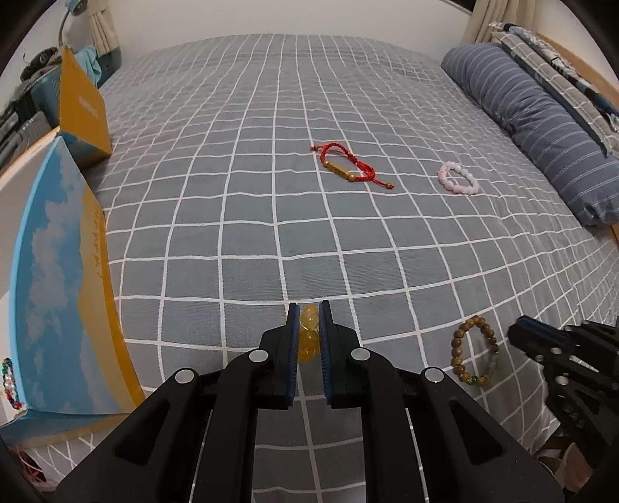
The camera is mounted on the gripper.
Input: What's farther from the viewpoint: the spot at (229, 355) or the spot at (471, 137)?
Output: spot at (471, 137)
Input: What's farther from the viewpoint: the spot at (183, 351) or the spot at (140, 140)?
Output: spot at (140, 140)
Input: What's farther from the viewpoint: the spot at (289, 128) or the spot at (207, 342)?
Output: spot at (289, 128)
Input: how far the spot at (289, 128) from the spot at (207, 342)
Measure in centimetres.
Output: 29.2
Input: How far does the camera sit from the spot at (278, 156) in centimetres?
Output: 26.3
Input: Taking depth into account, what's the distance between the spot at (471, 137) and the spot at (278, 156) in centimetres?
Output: 45.6
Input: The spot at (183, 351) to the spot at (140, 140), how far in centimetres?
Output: 35.6
